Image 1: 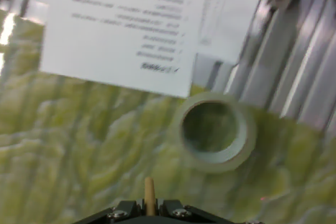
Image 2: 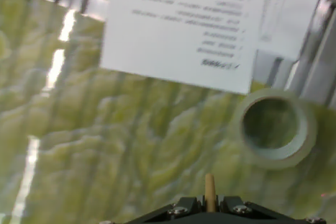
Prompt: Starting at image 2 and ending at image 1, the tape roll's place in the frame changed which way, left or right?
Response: Left

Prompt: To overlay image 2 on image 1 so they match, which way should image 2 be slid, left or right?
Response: Left

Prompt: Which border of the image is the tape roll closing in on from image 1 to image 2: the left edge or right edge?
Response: Right edge

